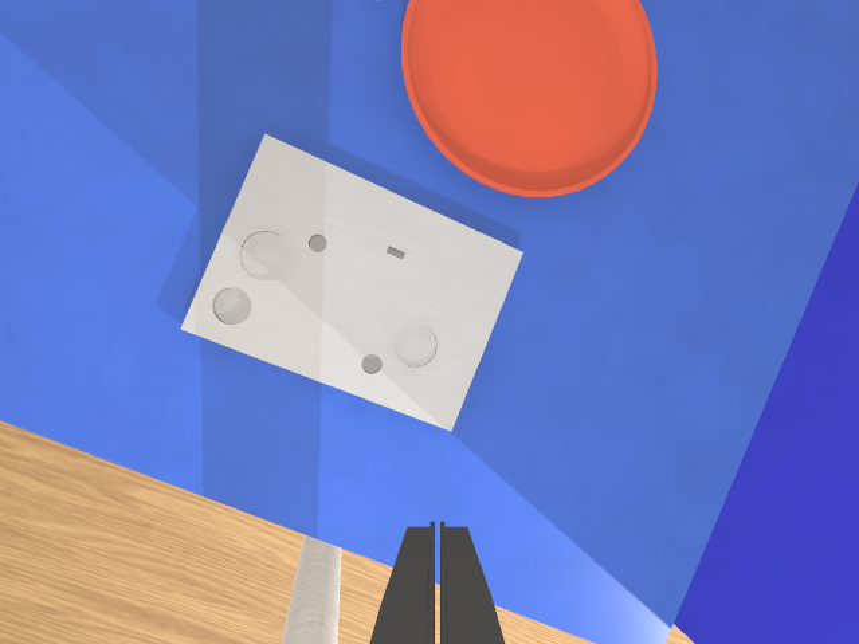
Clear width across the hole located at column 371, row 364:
15 mm
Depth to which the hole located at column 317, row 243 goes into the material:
8 mm
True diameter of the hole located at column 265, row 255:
35 mm
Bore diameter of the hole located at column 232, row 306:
26 mm
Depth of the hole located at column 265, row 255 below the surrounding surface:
3 mm
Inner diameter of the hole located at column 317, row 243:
13 mm
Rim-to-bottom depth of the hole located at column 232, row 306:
6 mm
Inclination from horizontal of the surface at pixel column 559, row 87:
0 deg
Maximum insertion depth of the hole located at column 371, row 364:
8 mm
